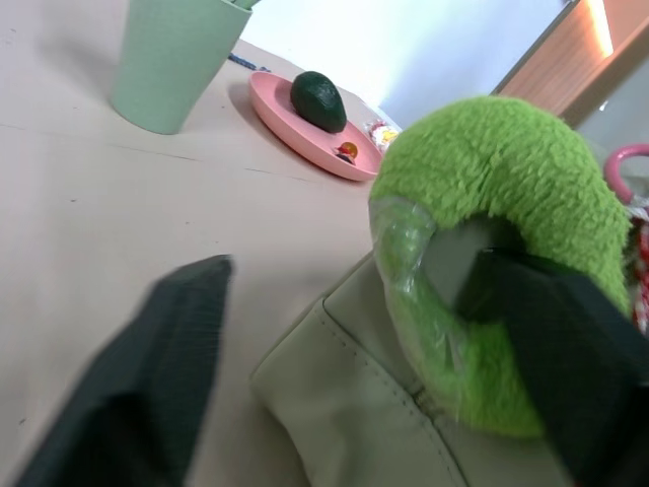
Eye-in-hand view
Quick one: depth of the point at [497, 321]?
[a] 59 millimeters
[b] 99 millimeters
[b]
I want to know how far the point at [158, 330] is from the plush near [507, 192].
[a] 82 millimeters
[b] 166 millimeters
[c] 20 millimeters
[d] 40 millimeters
[a]
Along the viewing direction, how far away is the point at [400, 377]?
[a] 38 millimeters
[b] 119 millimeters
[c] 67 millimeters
[b]
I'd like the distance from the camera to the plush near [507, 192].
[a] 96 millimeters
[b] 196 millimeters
[a]
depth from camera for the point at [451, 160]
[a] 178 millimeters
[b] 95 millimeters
[b]
